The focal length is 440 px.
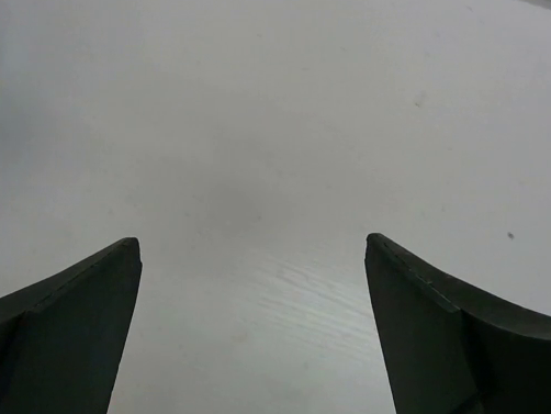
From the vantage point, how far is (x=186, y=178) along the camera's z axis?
370 mm

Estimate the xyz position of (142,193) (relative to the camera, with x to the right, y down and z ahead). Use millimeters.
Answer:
(-112, -11, 362)

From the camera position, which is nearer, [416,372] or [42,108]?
[416,372]

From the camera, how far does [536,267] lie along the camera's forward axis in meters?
0.360

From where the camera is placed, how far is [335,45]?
1.407 feet

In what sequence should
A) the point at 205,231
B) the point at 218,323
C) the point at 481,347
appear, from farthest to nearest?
the point at 205,231 → the point at 218,323 → the point at 481,347

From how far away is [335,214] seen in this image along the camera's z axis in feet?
1.200

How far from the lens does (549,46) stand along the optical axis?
17.53 inches

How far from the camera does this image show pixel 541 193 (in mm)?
384

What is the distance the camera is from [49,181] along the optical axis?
36.1cm

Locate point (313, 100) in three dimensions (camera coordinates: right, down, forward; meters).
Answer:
(0.035, -0.100, 0.404)

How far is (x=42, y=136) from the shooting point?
14.77 inches

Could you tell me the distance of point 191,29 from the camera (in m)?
0.426

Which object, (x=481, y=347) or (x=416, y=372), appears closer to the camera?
(x=481, y=347)

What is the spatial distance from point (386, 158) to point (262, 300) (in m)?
0.166

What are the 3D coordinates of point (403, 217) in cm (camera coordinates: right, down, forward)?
(10.8, 0.9, 36.9)

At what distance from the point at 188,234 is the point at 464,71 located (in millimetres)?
312

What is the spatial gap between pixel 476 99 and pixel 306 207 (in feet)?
0.668

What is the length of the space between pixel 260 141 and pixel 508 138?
0.231 meters

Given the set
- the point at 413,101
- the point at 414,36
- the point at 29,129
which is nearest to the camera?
the point at 29,129

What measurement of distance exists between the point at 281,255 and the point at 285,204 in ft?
0.143

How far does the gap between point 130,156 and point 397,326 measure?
1.028ft

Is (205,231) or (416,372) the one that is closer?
(416,372)
